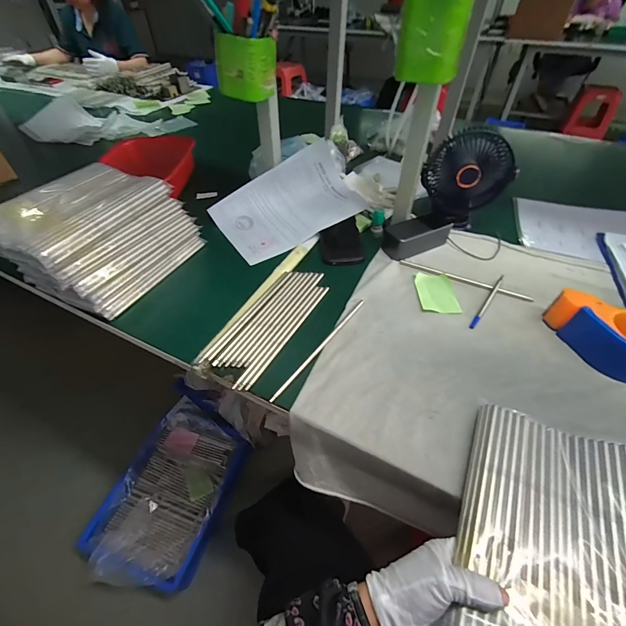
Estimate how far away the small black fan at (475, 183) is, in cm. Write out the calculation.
Edges: (431, 212), (508, 143)
True span parallel to the image plane ~ 20.0 cm
Apparent span = sqrt((508 - 431)**2 + (212 - 143)**2) = 103 px
Focal length ~ 320 px
Distance = focal length * true span / apparent span = 320 * 20.0 / 103 = 62.1 cm
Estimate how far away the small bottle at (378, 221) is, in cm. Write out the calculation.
Edges: (379, 208), (377, 234)
True span parallel to the image plane ~ 5.1 cm
Apparent span = sqrt((379 - 377)**2 + (234 - 208)**2) = 26 px
Distance = focal length * true span / apparent span = 320 * 5.1 / 26 = 62.8 cm
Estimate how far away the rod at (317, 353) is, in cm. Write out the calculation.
Edges: (363, 300), (270, 403)
True span parallel to the image plane ~ 20.2 cm
Apparent span = sqrt((363 - 270)**2 + (403 - 300)**2) = 139 px
Distance = focal length * true span / apparent span = 320 * 20.2 / 139 = 46.5 cm
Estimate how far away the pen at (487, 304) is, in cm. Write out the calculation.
Edges: (503, 275), (470, 329)
True span parallel to the image plane ~ 10.2 cm
Apparent span = sqrt((503 - 470)**2 + (329 - 275)**2) = 63 px
Distance = focal length * true span / apparent span = 320 * 10.2 / 63 = 51.8 cm
